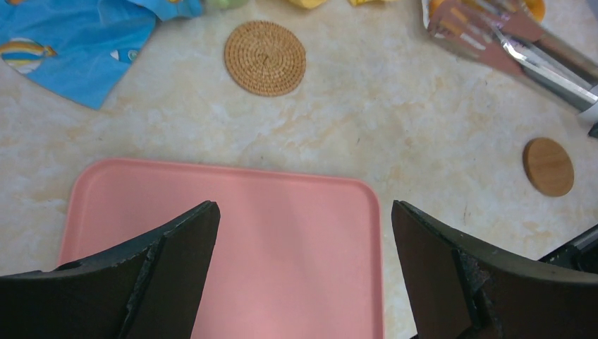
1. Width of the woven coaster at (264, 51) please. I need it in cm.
9.6
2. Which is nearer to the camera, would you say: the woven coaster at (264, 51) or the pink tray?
pink tray
